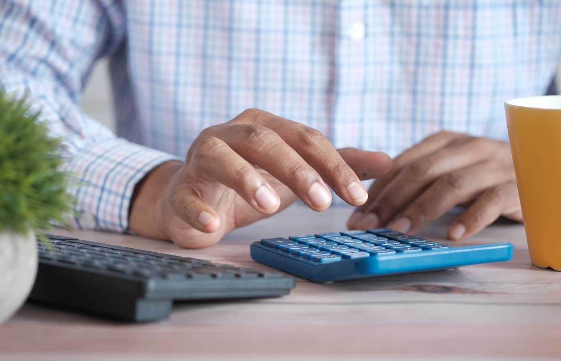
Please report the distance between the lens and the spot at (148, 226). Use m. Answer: The camera is separated from the spot at (148, 226) by 0.831m.
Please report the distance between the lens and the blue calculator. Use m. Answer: The camera is separated from the blue calculator by 0.644m.
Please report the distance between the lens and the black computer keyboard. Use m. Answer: The camera is separated from the black computer keyboard by 0.537m.
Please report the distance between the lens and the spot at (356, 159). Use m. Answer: The camera is separated from the spot at (356, 159) by 0.790m.
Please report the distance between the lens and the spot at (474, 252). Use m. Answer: The camera is separated from the spot at (474, 252) by 0.641m.
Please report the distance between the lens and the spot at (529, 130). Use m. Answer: The camera is separated from the spot at (529, 130) by 0.659m.
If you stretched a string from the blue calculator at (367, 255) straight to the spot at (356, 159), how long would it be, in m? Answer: The spot at (356, 159) lies at a distance from the blue calculator at (367, 255) of about 0.162m.
